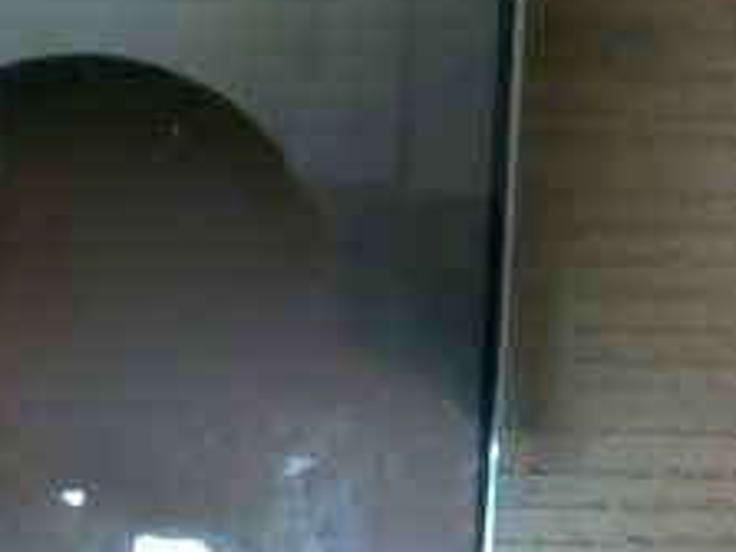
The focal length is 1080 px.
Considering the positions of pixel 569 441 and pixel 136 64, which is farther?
pixel 569 441

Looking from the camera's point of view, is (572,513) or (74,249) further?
(572,513)

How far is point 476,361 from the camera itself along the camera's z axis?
0.381ft

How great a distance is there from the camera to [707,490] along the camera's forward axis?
0.415 ft

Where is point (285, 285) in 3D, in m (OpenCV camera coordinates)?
(-0.009, 0.001, 0.109)

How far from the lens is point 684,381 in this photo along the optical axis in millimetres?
122

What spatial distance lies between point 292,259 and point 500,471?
0.111 feet

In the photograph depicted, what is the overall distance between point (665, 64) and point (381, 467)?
4.9cm

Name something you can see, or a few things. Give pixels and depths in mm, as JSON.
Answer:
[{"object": "phone", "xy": [110, 289], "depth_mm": 105}]

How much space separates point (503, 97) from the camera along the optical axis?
10.9 centimetres

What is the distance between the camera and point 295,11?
0.335 feet

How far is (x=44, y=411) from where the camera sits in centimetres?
10.6

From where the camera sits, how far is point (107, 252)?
10.4cm

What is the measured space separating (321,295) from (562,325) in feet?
0.09

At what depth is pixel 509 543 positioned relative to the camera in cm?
12.3

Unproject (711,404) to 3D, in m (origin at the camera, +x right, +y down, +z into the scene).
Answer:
(0.037, 0.014, 0.124)

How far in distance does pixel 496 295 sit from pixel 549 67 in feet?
0.07
